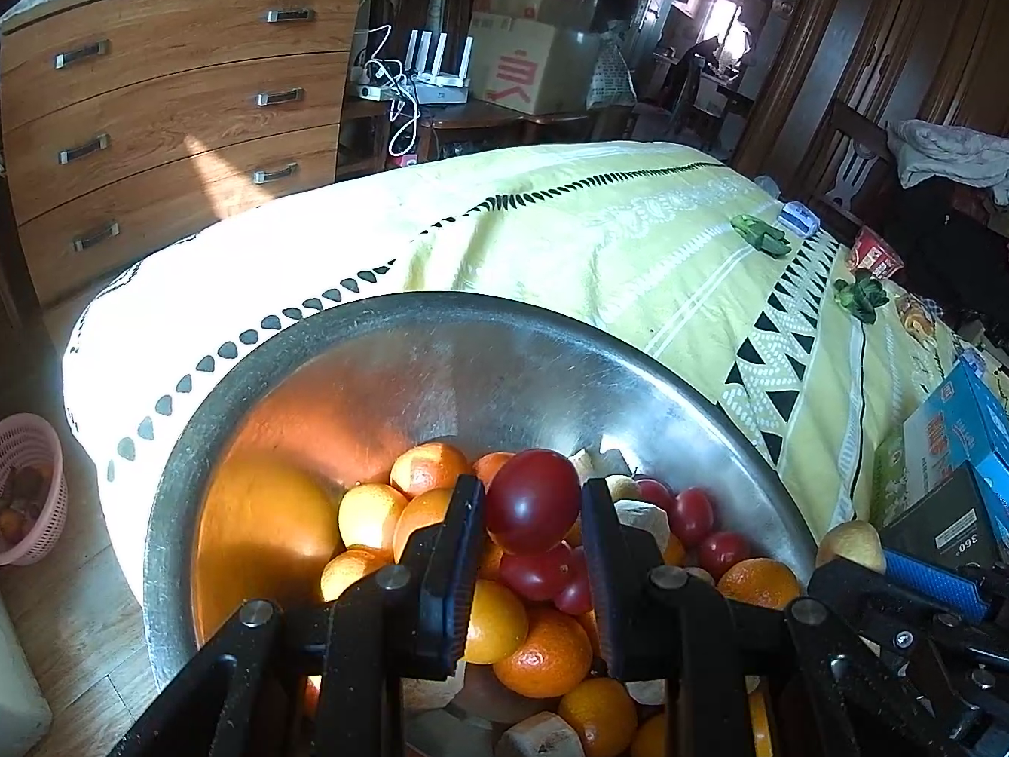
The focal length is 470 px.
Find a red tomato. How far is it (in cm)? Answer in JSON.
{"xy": [532, 505], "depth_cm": 11.1}
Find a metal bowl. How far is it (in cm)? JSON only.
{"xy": [369, 379], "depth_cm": 19.2}
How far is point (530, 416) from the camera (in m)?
0.252
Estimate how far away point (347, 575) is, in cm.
14.3
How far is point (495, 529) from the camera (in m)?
0.115
